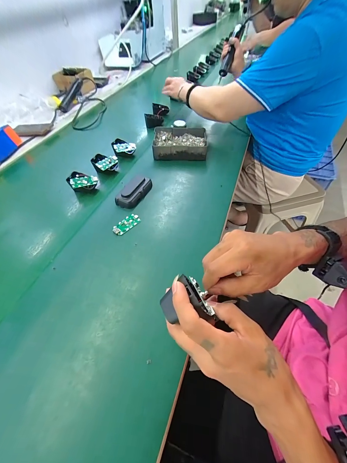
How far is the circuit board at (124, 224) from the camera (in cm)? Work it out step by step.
Opposite edges: (114, 233), (138, 215)
Real size ~ 6.5 cm
Apparent size = sqrt((138 - 114)**2 + (233 - 215)**2) = 30 px
Focal length ~ 200 px
Depth = focal length * real size / apparent size = 200 * 6.5 / 30 = 43.3 cm
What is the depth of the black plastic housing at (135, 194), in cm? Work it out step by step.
Opposite edges: (147, 177), (121, 207)
Real size ~ 9.9 cm
Apparent size = sqrt((147 - 121)**2 + (207 - 177)**2) = 40 px
Depth = focal length * real size / apparent size = 200 * 9.9 / 40 = 49.5 cm
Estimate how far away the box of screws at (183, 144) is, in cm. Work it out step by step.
Opposite edges: (152, 143), (207, 144)
Real size ~ 17.2 cm
Apparent size = sqrt((207 - 152)**2 + (144 - 143)**2) = 55 px
Depth = focal length * real size / apparent size = 200 * 17.2 / 55 = 62.5 cm
